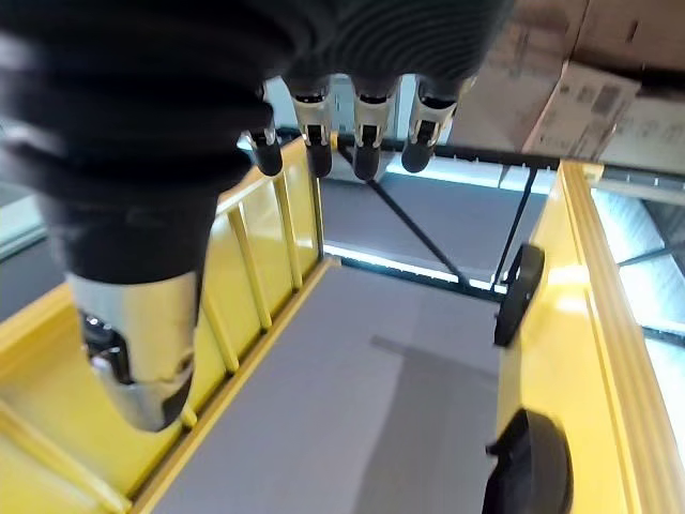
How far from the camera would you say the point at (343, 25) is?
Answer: 0.072 m.
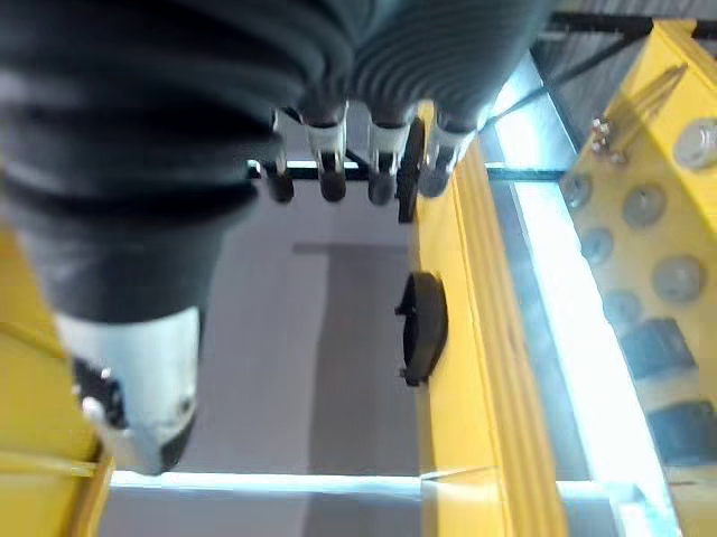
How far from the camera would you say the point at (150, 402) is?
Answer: 0.085 m.
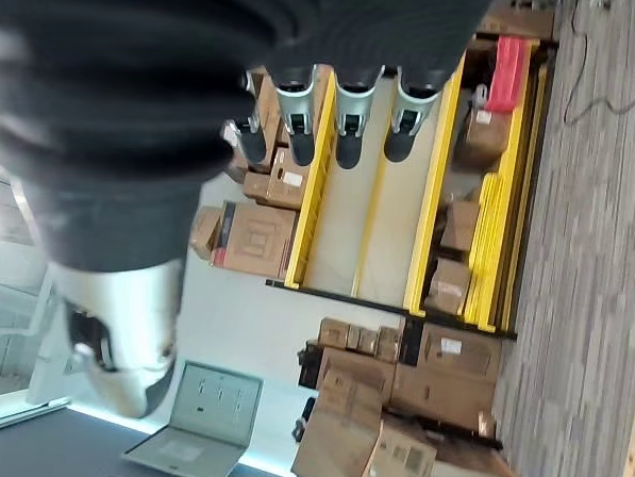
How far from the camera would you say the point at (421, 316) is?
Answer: 1.805 m.
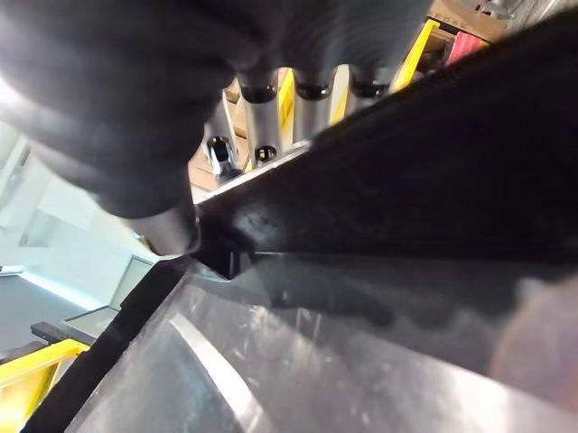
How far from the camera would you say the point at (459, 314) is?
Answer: 0.065 m.
